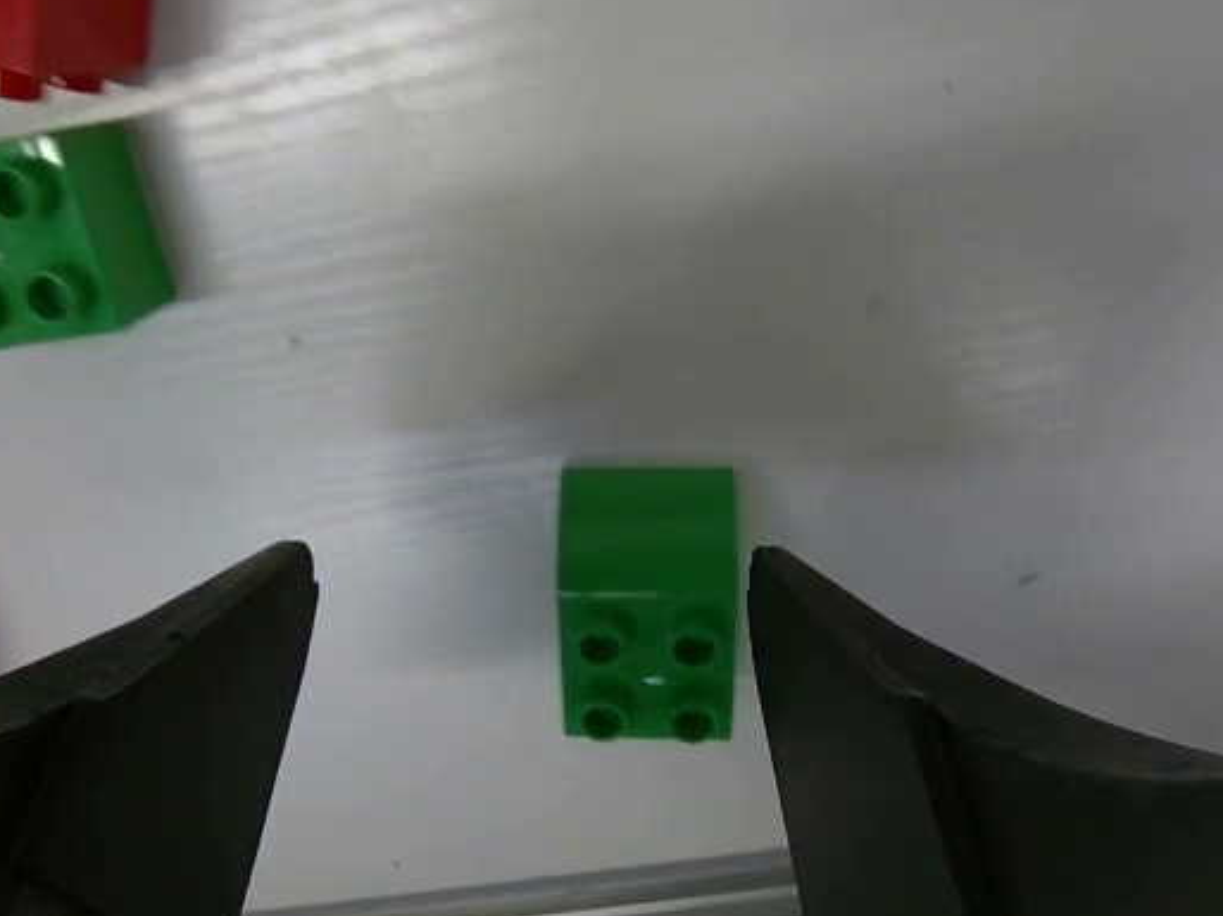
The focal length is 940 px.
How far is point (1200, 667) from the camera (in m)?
0.178
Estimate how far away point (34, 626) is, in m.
0.199
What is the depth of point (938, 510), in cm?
16.9
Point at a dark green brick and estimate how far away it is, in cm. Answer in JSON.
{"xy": [32, 241], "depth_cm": 14.3}
